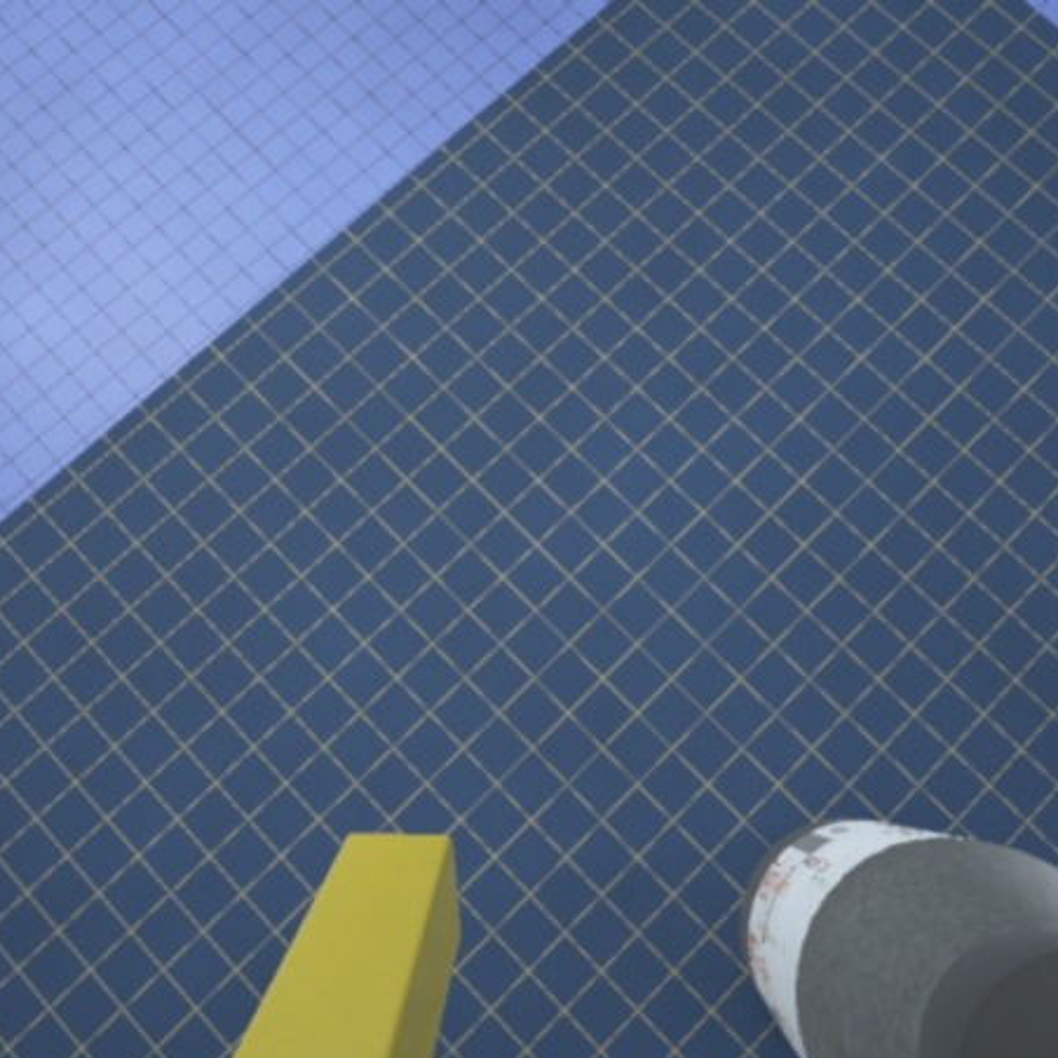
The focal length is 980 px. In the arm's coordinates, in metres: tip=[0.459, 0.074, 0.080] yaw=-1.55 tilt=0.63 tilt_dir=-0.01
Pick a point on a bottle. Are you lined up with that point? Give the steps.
Bottle: pixel (951, 984)
Going straight down, the gripper lands at: (683, 821)
Error right in the picture ≈ 0.025 m
Error up in the picture ≈ -0.014 m
Picture right, in the arm's axes = (cos(yaw), sin(yaw)) = (cos(-1.55), sin(-1.55)) = (0.021, -1.000)
Picture up, in the arm's axes = (-sin(yaw), cos(yaw)) = (1.000, 0.021)
Move = error right × picture right + error up × picture up = 0.025 × (0.021, -1.000) + (-0.014) × (1.000, 0.021) = (-0.013, -0.025) m
Target = tip + move = (0.459, 0.074) + (-0.013, -0.025) = (0.446, 0.049) m
Distance to move = √((-0.013)² + (-0.025)²) = 0.028 m
Lined up (within 0.02 m)? 0.028 ≥ 0.02, so no
